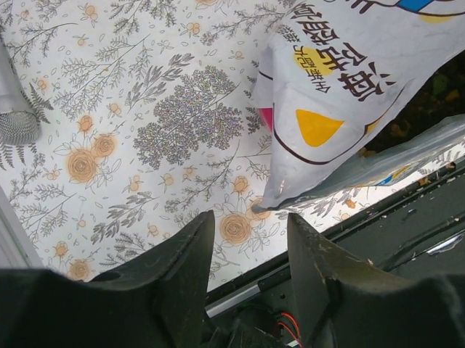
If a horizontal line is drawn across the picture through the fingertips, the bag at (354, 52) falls above it.
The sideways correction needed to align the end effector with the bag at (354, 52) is 0.063 meters to the right.
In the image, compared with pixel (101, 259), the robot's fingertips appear higher.
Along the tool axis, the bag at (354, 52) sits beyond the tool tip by 0.098 meters.
